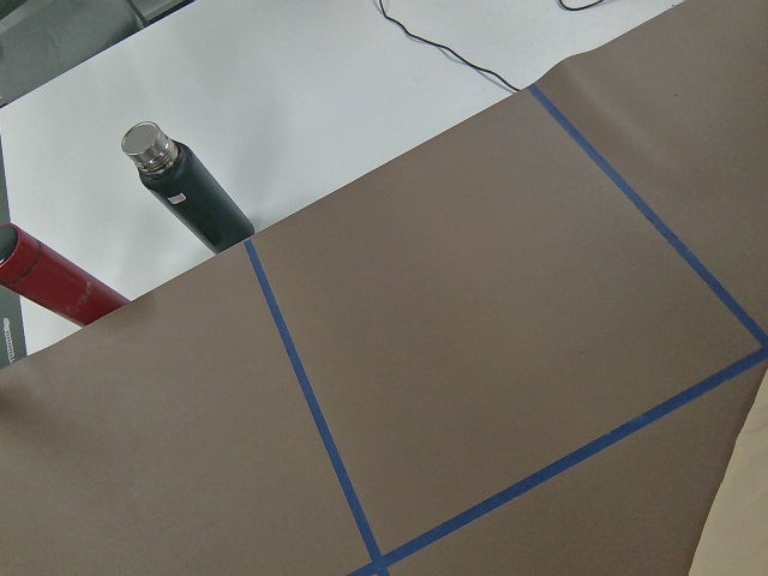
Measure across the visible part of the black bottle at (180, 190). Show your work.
True span ≈ 6.6 cm
Edges: (164, 204), (206, 169)
Span in pixels = √((206 - 164)² + (204 - 169)²) = 55 px
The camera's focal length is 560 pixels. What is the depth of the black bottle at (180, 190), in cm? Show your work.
Depth = focal length × true span / span in pixels = 560 × 6.6 / 55 = 67.2 cm
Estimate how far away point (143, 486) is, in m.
0.58
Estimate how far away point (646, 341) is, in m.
0.53
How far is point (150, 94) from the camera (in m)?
1.01
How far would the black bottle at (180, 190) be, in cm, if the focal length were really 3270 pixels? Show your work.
Depth = focal length × true span / span in pixels = 3270 × 6.6 / 55 = 392.4 cm
